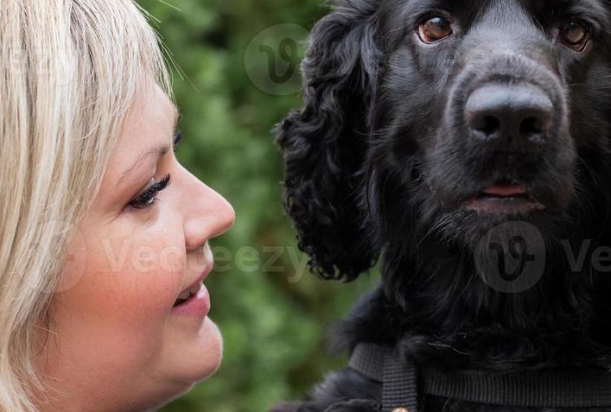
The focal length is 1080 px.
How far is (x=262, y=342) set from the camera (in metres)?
3.34

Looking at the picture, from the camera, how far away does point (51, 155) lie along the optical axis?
1.41m

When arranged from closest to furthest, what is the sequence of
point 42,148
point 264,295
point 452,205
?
point 42,148 → point 452,205 → point 264,295

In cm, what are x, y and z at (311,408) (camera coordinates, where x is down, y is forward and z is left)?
(36, 191, -1)

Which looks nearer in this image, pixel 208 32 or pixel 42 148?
pixel 42 148

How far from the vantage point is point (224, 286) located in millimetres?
3236

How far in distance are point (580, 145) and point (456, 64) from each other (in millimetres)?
247

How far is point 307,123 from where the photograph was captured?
6.68 ft

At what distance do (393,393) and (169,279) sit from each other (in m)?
0.45

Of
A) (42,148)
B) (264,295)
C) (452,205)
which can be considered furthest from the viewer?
(264,295)

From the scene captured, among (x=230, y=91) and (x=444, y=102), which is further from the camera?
(x=230, y=91)

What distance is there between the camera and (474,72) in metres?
1.66

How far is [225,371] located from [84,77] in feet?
6.17

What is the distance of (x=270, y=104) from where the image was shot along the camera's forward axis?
3776 mm

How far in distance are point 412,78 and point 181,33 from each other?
1.39m

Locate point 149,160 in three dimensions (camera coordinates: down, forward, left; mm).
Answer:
(-64, 1538, 221)

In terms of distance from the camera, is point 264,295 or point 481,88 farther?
point 264,295

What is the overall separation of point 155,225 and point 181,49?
5.35 feet

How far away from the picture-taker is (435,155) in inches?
68.2

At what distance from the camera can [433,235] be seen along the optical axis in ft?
6.02

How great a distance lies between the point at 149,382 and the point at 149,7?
1.56m

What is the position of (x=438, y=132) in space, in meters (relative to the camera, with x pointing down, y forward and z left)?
(-0.12, 1.74, -0.21)

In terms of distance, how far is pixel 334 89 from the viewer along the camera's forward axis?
2019 mm
